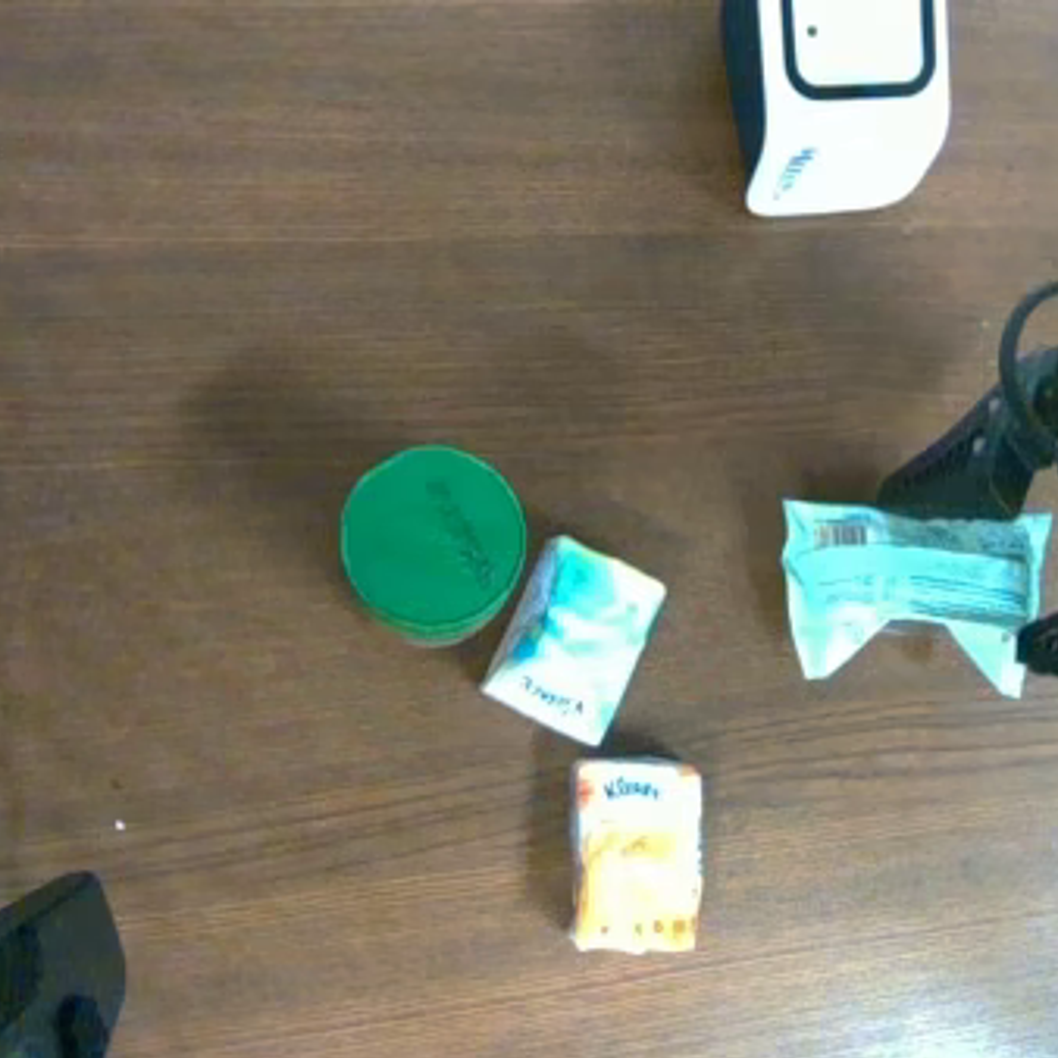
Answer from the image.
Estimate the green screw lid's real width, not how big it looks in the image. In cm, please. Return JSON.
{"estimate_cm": 6.3}

